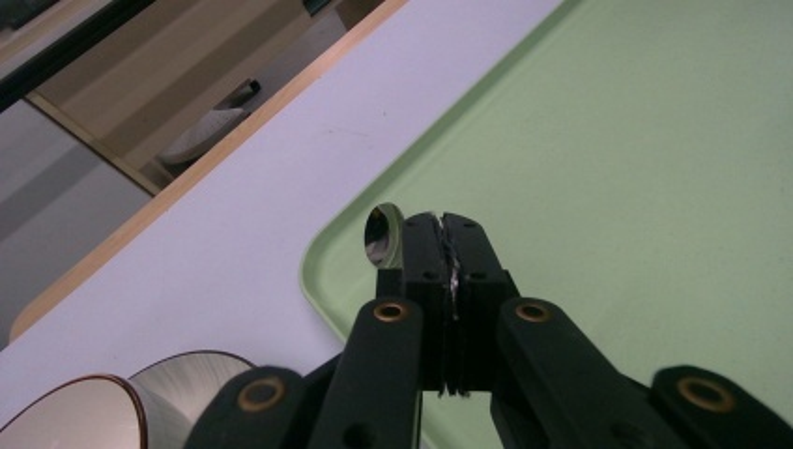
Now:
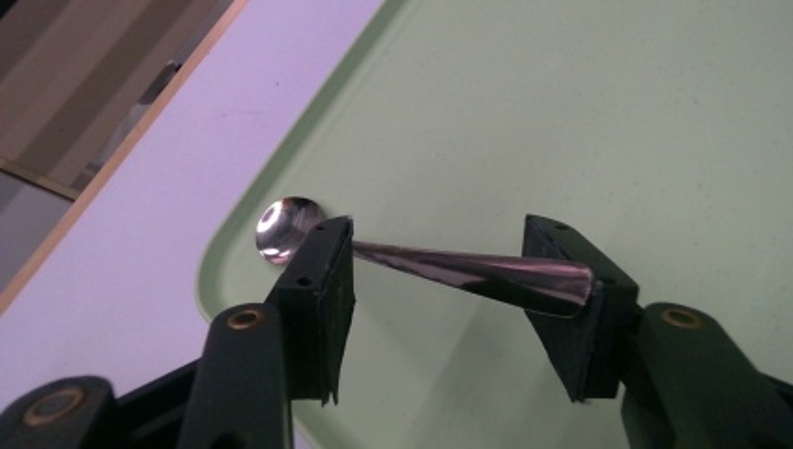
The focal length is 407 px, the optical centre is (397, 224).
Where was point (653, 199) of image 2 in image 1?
[734, 262]
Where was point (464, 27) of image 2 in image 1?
[567, 94]
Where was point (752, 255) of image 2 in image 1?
out of view
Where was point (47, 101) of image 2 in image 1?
[140, 94]
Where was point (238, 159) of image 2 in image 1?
[342, 171]
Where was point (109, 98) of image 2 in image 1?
[191, 99]
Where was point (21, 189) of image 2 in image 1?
[98, 166]
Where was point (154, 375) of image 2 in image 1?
[245, 341]
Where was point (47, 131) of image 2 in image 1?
[133, 119]
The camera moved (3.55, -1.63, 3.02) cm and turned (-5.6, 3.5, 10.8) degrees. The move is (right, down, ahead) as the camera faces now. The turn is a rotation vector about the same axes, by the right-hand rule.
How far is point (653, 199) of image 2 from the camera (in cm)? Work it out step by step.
Same point in image 1: (734, 262)
Lens distortion: small
With the camera's turn undone = (734, 262) rotated by (5.6, -3.5, -10.8) degrees = (693, 163)
Disparity in x = 693 - 653 = 40 px
Pixels from centre = 693 - 397 = 296 px
Depth = (focal length * move right - pixels from centre * move ahead) / disparity = (407 * 3.55 - 296 * 3.02) / 40 = (1444.85 - 893.92) / 40 = 550.93 / 40 = 13.8 cm
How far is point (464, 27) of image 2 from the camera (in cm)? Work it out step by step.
Same point in image 1: (567, 94)
Lens distortion: small
With the camera's turn undone = (567, 94) rotated by (5.6, -3.5, -10.8) degrees = (513, 24)
Disparity in x = 513 - 464 = 49 px
Pixels from centre = 513 - 397 = 116 px
Depth = (focal length * move right - pixels from centre * move ahead) / disparity = (407 * 3.55 - 116 * 3.02) / 49 = (1444.85 - 350.32) / 49 = 1094.53 / 49 = 22.3 cm
